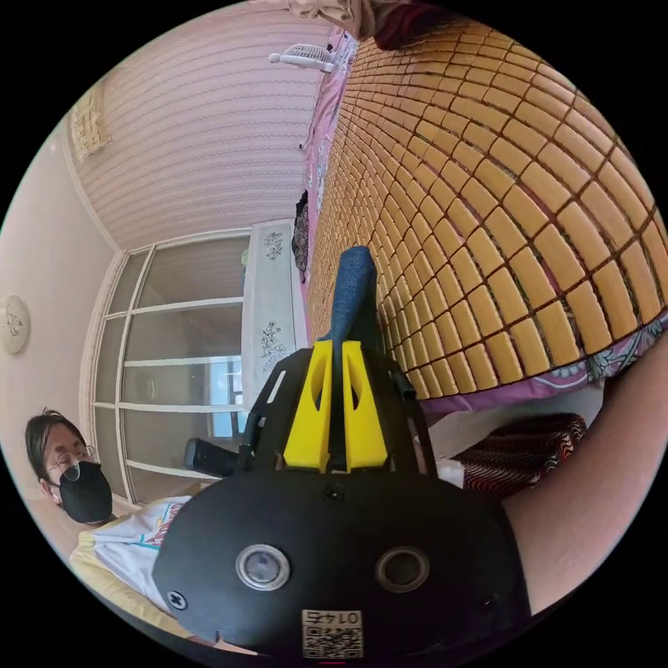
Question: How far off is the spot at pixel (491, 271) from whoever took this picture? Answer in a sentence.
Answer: The camera sees the spot at pixel (491, 271) at a depth of 11.9 centimetres.

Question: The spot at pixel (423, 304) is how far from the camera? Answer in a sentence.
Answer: The camera sees the spot at pixel (423, 304) at a depth of 21.4 centimetres.

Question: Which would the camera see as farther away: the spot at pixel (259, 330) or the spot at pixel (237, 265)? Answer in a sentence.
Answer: Of the pair the spot at pixel (259, 330) and the spot at pixel (237, 265), the one farther out is the spot at pixel (237, 265).

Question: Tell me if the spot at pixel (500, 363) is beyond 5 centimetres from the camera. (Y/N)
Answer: Y

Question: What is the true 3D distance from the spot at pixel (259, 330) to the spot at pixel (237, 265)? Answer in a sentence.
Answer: The segment joining the spot at pixel (259, 330) and the spot at pixel (237, 265) has a length of 100.3 centimetres.

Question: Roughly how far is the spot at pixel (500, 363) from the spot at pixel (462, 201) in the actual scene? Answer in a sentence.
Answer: The distance of the spot at pixel (500, 363) from the spot at pixel (462, 201) is about 14.6 centimetres.

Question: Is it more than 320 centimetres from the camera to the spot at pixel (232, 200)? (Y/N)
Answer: N

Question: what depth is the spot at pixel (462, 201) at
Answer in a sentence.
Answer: The z-distance from the camera to the spot at pixel (462, 201) is 12.8 centimetres.

